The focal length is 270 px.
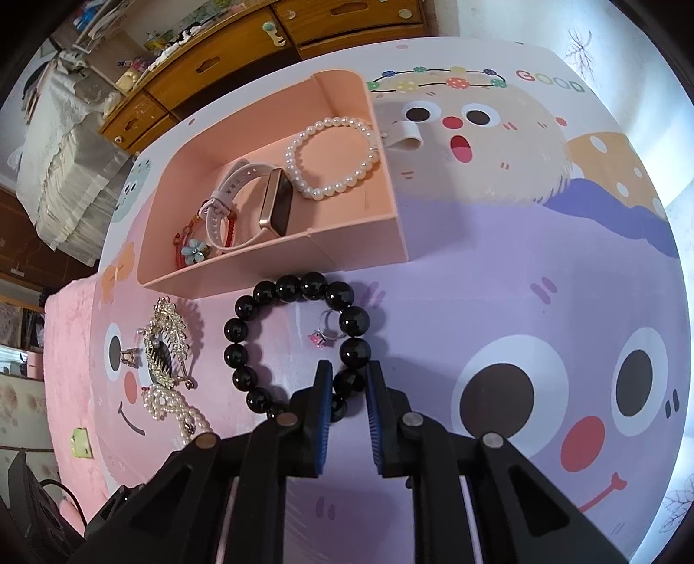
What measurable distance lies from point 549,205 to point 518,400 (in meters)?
0.11

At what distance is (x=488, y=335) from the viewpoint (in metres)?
0.12

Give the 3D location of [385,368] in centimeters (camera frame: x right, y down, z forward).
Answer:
(1.9, 3.4, 12.9)

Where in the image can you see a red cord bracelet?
(195,250)

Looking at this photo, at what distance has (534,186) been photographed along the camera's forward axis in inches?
4.78

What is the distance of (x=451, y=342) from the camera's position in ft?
0.40

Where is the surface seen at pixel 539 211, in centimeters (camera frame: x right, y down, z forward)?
(11.1, -5.1, 11.8)

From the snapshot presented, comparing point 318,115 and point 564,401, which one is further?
point 318,115

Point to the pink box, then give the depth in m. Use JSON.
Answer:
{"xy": [304, 256], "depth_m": 0.122}

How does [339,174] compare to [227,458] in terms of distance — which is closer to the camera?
[227,458]

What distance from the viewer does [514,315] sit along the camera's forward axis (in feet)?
0.38

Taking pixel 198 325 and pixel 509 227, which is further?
pixel 198 325

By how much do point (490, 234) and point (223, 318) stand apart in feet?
0.57

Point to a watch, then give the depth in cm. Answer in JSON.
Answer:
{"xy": [276, 206], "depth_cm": 14.2}

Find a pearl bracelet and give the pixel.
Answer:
(330, 159)

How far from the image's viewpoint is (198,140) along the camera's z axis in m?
0.17

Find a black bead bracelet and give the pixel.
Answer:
(243, 378)

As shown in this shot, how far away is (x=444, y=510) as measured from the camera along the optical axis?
42 mm

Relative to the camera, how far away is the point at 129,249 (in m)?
0.24

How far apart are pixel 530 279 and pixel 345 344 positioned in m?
0.10

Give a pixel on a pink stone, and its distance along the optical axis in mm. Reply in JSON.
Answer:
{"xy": [317, 337], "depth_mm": 142}

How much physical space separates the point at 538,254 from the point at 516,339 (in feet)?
0.16

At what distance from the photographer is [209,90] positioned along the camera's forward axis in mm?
549
